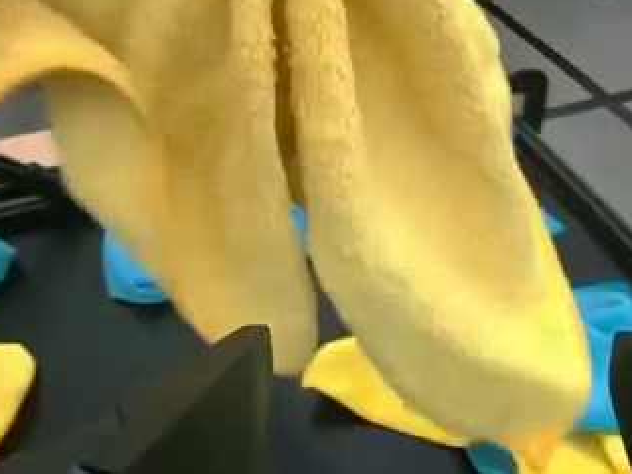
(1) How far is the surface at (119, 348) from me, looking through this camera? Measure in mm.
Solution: Approximately 577 millimetres.
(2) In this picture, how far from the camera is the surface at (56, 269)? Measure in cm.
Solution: Roughly 65.8 centimetres.
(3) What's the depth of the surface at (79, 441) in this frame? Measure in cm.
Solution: 6.8 centimetres, roughly.
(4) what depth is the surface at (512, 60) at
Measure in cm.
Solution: The camera is 257.4 centimetres from the surface at (512, 60).
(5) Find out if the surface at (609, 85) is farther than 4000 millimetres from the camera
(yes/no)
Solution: No.
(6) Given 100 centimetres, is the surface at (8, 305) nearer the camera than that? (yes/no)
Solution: Yes.
